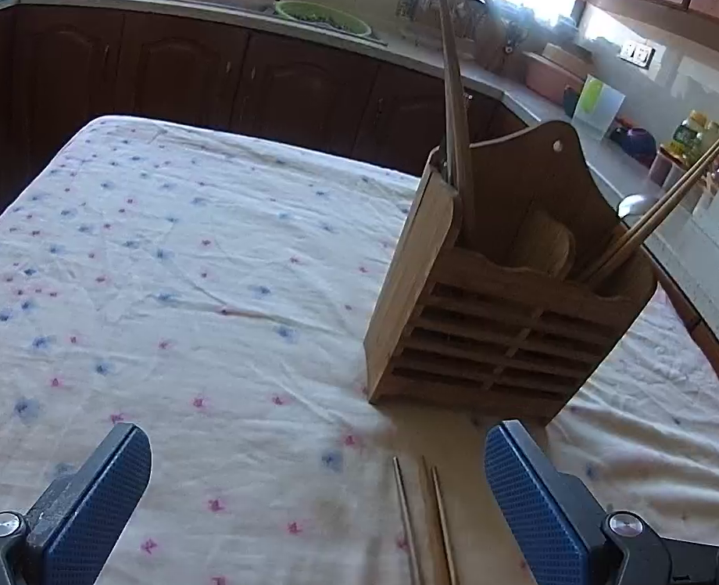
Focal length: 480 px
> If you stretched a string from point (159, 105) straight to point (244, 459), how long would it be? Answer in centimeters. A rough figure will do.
124 centimetres
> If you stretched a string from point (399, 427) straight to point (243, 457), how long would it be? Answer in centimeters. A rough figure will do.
10 centimetres
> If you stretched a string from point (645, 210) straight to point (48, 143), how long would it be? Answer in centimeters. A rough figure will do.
151 centimetres
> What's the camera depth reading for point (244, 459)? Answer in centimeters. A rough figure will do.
23 centimetres
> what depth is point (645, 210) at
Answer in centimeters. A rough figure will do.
28 centimetres
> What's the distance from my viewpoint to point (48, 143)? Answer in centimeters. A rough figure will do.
120 centimetres
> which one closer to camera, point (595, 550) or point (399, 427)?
point (595, 550)
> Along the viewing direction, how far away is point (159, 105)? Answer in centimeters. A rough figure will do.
119 centimetres
